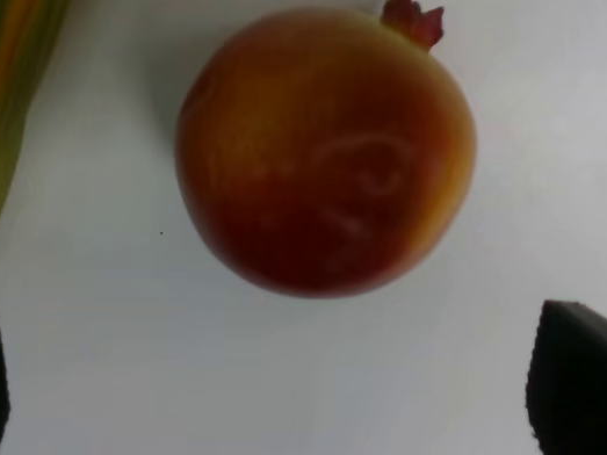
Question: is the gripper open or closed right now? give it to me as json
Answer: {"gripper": "open"}

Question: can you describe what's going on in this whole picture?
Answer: a shiny reddish-orange fruit that looks like a pomegranate sits on a plain white surface. part of a long yellow-green thing shows in the top left corner. dark gripper tips poke in at the lower left and right edges.

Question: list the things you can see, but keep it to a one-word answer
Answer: fruit

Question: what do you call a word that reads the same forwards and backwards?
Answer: it's called a palindrome.

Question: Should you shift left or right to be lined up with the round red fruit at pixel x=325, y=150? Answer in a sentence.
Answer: To bring the tool in line with the round red fruit at pixel x=325, y=150, nudge it right.

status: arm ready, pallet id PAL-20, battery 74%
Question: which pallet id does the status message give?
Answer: it's PAL-20

